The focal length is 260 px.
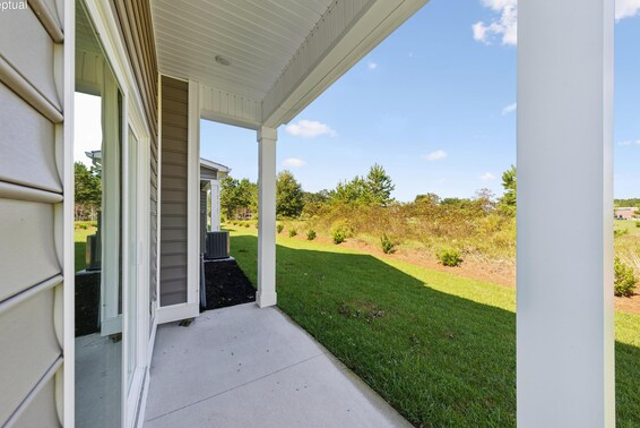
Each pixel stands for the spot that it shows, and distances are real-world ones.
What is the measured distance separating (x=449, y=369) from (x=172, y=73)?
13.8ft

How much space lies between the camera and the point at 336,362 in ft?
7.71

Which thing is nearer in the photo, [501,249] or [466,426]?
[466,426]

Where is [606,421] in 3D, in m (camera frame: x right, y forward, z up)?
(0.68, 0.58, -0.49)

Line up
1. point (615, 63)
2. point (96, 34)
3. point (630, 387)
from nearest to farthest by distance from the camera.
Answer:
point (615, 63) → point (96, 34) → point (630, 387)

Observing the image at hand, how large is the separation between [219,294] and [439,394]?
349 centimetres

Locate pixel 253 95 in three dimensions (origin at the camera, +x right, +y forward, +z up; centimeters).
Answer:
(-86, 360, 155)

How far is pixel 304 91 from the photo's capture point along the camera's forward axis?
2.76 metres

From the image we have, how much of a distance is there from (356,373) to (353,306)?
160 cm

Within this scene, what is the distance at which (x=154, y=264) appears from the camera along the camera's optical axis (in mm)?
2807

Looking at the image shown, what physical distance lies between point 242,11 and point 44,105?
2.21 metres

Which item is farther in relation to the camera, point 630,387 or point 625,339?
point 625,339

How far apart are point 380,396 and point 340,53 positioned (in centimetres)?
263

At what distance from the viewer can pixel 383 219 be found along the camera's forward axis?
9178mm

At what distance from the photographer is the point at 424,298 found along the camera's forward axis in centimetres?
422

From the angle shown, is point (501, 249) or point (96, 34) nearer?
point (96, 34)

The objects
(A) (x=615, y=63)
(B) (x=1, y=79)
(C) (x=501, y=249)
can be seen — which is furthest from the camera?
(C) (x=501, y=249)

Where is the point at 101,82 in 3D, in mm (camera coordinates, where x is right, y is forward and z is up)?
(-785, 999, 471)

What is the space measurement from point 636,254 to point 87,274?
6.76 m

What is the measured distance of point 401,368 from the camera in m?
2.22

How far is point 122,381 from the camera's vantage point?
1267 mm

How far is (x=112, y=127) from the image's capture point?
3.78 feet

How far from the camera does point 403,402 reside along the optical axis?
1.81 meters
